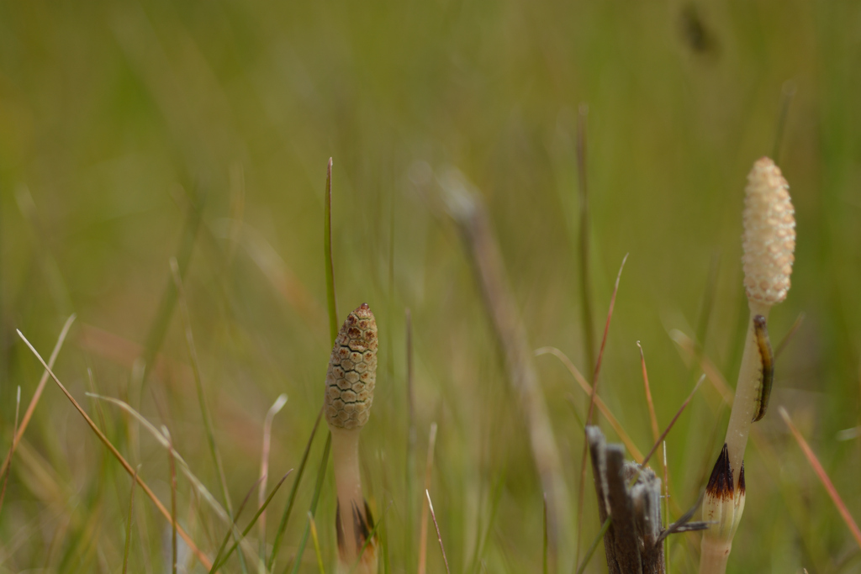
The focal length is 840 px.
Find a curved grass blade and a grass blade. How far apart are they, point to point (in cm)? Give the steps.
Curved grass blade: pixel (328, 259), depth ≈ 14.8 cm
Grass blade: pixel (589, 416), depth ≈ 15.8 cm
Gap across the image ≈ 5.6 cm
Depth gap = 15.8 - 14.8 = 1.0 cm
Total distance = sqrt(gap across the image^2 + depth gap^2) = sqrt(5.6^2 + 1.0^2) = 5.7 cm
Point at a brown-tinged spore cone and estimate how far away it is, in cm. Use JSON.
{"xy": [767, 234], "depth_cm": 12.4}
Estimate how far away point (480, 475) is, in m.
0.23
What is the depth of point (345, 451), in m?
0.14
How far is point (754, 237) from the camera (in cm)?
12.5
